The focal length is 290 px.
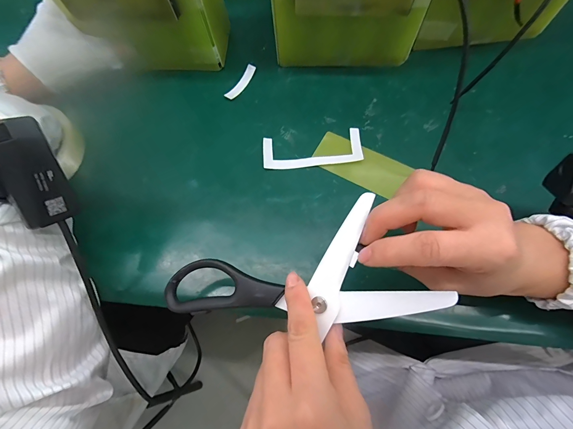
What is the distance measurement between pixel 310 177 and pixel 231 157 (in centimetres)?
8.1

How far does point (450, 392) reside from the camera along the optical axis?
31.4 cm

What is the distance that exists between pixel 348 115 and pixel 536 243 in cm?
19.5

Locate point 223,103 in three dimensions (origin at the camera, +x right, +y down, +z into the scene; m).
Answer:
(-0.068, -0.120, 0.318)

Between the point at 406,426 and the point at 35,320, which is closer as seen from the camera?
the point at 35,320

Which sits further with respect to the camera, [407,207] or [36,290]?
[36,290]

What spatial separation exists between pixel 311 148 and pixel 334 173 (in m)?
0.036

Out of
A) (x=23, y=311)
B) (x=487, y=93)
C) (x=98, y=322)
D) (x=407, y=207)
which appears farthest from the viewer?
(x=487, y=93)

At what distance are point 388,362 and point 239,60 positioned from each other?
15.92 inches

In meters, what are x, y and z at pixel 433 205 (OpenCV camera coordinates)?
(0.078, -0.005, 0.155)

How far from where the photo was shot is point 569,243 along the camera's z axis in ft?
0.616

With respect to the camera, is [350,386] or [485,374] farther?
[485,374]

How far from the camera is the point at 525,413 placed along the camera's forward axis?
0.189 metres

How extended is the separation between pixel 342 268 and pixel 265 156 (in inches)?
6.09

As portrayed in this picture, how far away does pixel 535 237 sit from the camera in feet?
0.642

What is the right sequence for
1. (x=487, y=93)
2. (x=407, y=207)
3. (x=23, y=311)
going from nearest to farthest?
(x=407, y=207), (x=23, y=311), (x=487, y=93)

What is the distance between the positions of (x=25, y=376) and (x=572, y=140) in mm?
506

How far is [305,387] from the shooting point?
14.2 cm

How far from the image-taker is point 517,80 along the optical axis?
1.016 feet

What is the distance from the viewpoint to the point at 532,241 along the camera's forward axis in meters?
0.191

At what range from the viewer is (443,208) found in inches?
6.10

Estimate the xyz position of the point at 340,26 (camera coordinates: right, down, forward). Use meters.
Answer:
(0.051, -0.175, 0.273)

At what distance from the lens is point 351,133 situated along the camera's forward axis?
0.977 ft
